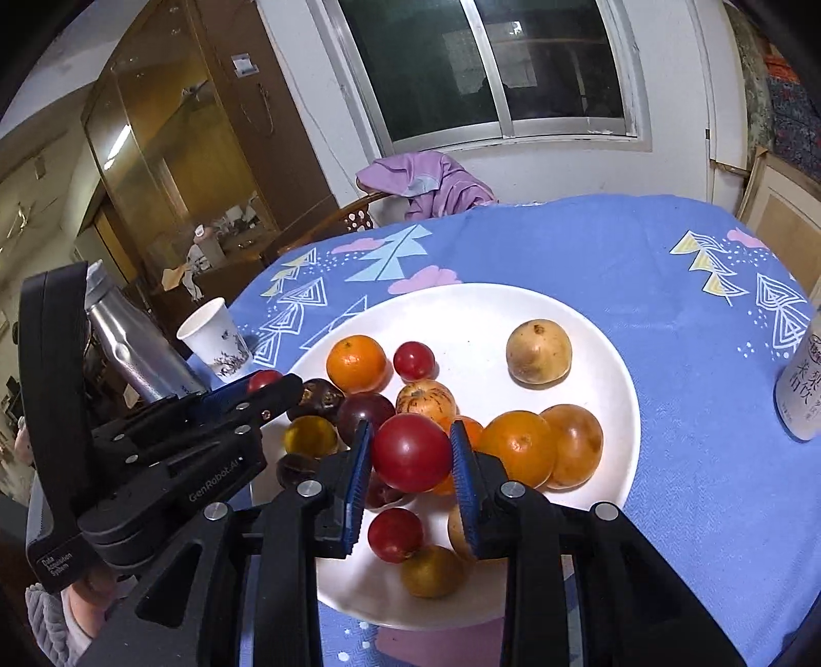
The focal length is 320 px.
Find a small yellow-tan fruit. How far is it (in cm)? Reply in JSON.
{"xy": [540, 353], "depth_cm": 18.5}
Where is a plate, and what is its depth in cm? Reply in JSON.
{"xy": [466, 322], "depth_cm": 26.3}
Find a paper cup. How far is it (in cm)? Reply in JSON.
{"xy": [209, 332], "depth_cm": 28.9}
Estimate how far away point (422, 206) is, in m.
0.948
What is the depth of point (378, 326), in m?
0.281
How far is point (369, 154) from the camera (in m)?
1.161
